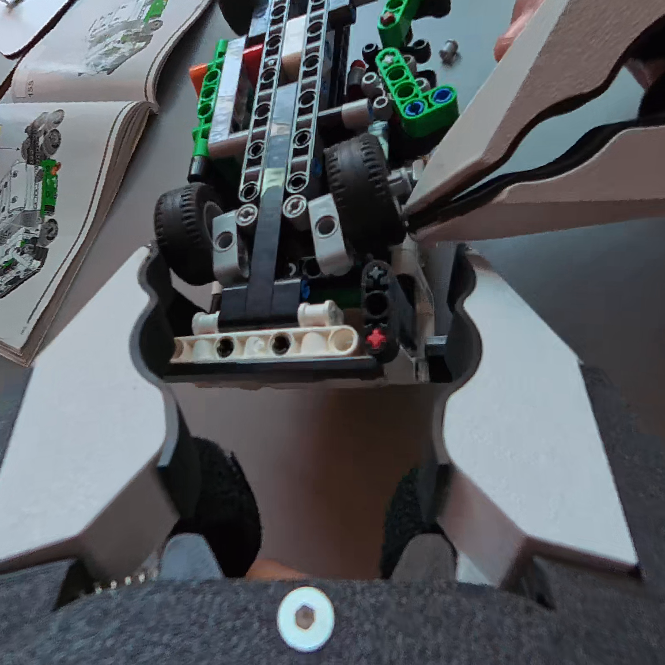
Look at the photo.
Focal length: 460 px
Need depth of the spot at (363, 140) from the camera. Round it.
11 centimetres
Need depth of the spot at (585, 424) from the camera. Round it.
8 centimetres
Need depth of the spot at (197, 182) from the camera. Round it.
13 centimetres
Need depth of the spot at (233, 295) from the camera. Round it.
12 centimetres
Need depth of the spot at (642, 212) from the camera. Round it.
11 centimetres
